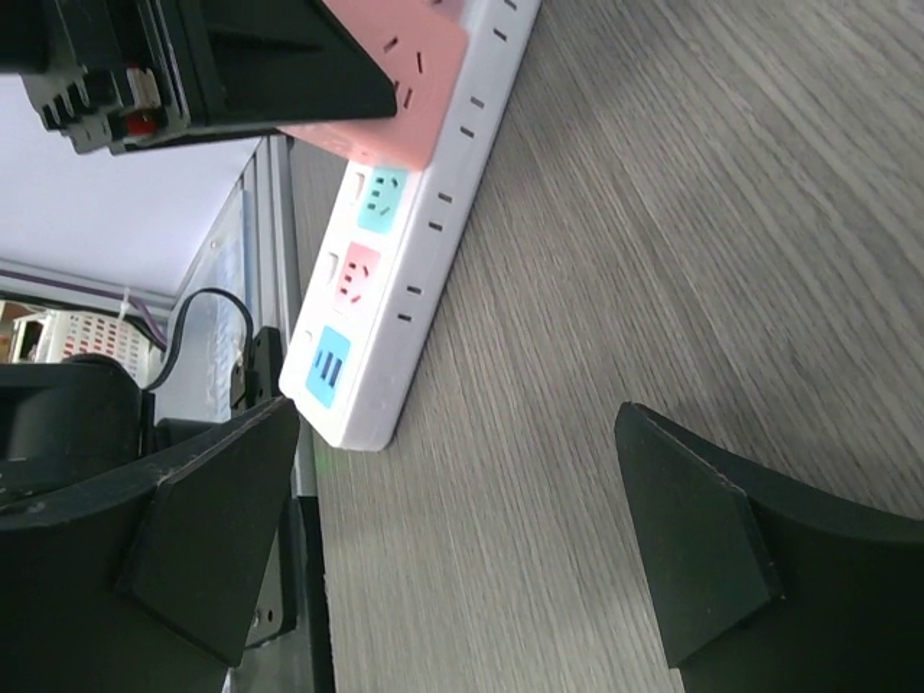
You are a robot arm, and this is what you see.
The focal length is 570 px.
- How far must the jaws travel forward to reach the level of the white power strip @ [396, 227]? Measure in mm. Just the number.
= 114
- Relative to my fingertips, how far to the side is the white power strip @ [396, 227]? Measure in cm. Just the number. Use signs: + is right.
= -2.7
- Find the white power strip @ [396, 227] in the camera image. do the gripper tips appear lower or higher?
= lower
